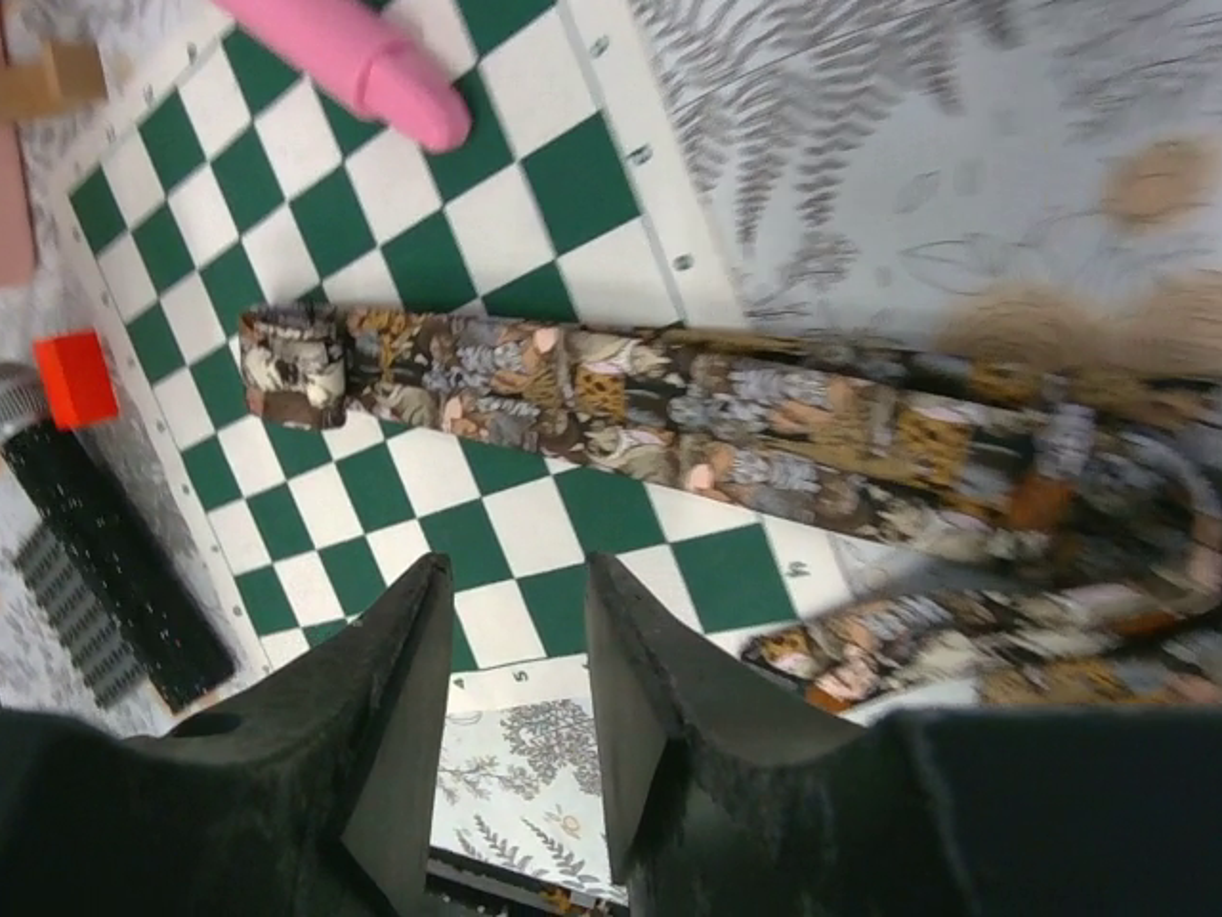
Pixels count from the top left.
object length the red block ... 5.1 cm
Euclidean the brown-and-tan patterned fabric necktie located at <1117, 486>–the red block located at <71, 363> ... 47.2 cm
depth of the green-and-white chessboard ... 37.1 cm
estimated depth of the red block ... 45.1 cm
